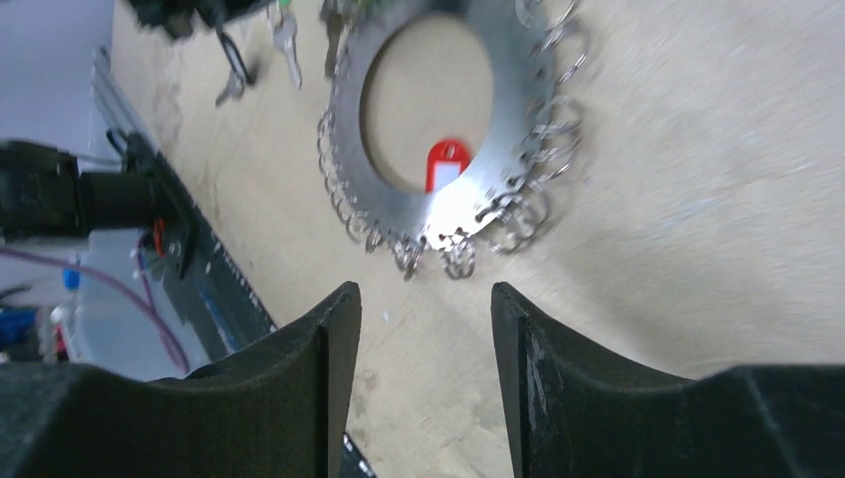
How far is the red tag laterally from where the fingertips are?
right by 1.1 cm

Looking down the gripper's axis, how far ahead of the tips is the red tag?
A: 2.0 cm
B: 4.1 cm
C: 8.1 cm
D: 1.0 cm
C: 8.1 cm

